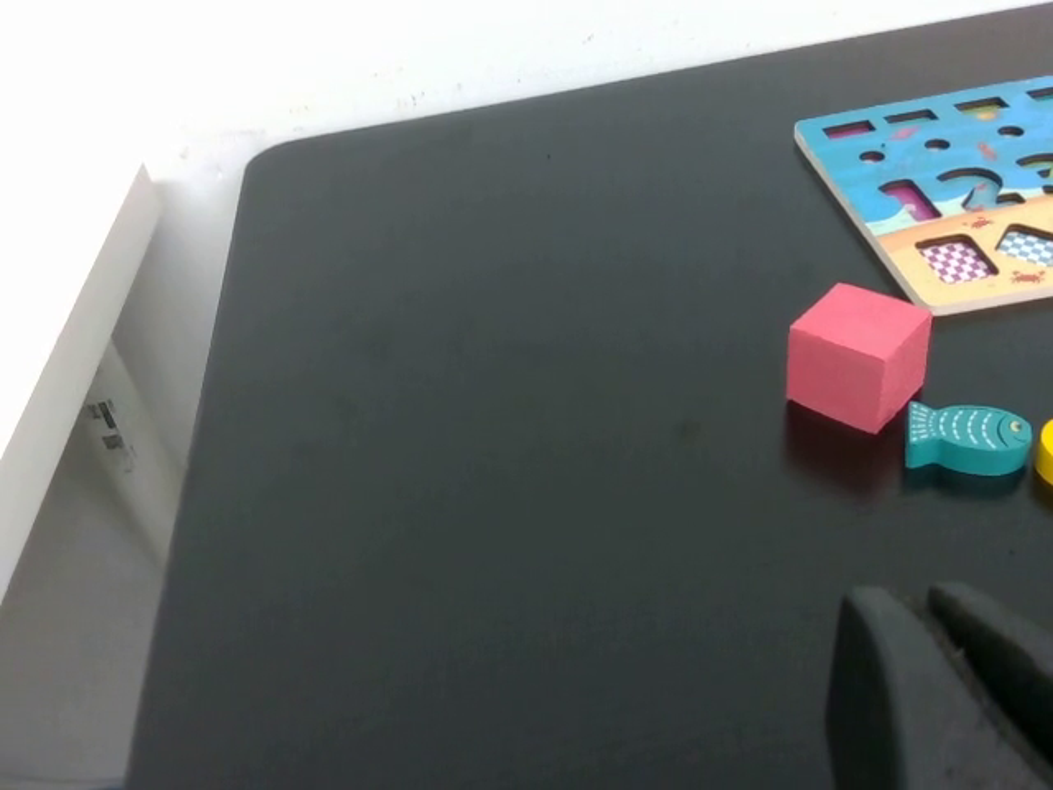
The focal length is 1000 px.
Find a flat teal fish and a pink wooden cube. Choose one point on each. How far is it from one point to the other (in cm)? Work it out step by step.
Flat teal fish: at (968, 441), depth ≈ 30.0 cm
Pink wooden cube: at (856, 354), depth ≈ 31.2 cm
Difference in the image plane ≈ 3.9 cm
Depth difference = 31.2 − 30.0 = 1.2 cm
Distance = √(difference in the image plane² + depth difference²) = √(3.9² + 1.2²) = 4.1 cm
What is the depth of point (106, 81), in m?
0.56
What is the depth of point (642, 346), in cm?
37.5
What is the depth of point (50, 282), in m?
0.47
